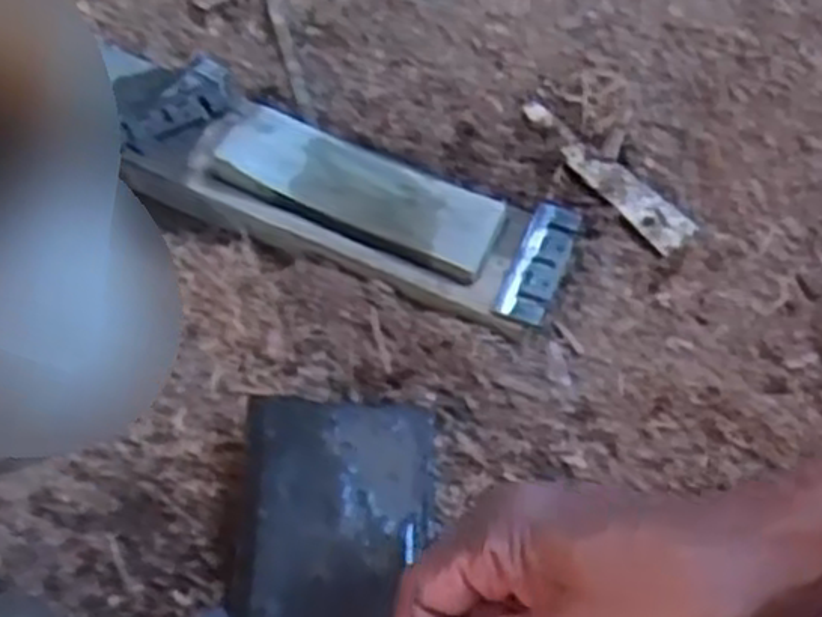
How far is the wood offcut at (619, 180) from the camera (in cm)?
71.9
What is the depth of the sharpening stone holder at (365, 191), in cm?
68.8
